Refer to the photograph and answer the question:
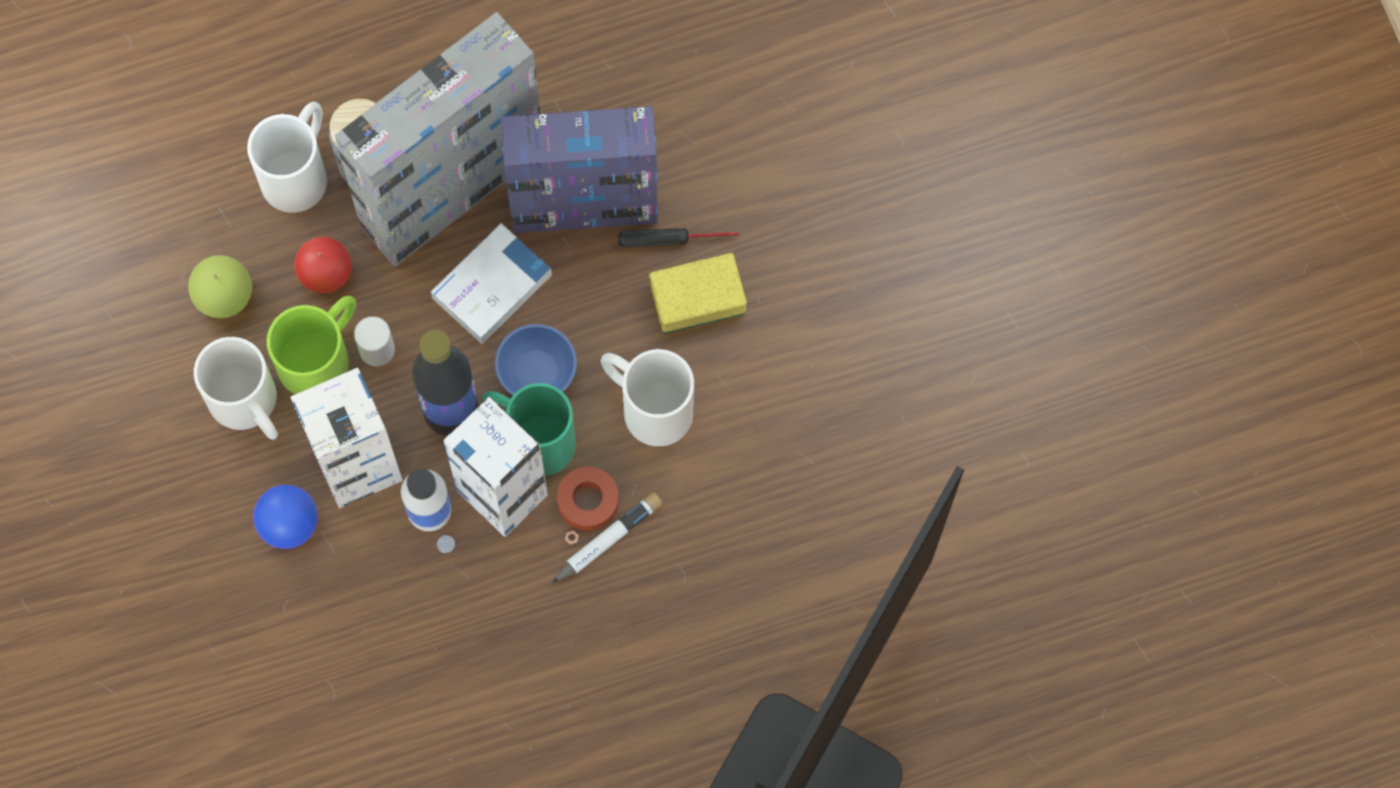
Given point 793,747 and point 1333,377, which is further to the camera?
point 1333,377

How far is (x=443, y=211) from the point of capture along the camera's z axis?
324.7cm

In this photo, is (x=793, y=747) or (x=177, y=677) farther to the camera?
(x=177, y=677)

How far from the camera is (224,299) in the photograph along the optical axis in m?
3.211

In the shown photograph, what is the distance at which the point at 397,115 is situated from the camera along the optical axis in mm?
3036

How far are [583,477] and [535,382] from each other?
0.123 m

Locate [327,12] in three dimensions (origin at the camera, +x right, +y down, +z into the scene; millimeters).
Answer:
(-415, -426, 3366)

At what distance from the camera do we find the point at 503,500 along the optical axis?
10.068 ft

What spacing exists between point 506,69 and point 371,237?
0.319m

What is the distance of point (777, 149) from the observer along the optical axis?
130.86 inches

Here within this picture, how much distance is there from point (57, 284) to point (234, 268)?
20.7cm

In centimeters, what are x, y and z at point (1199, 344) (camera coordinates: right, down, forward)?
(54.0, -5.4, 326.3)

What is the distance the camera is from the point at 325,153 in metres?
3.318

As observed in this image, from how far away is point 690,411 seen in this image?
3.177m

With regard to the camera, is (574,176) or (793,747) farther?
(574,176)

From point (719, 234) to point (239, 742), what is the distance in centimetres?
74.7

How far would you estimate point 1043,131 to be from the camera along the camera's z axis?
131.21 inches
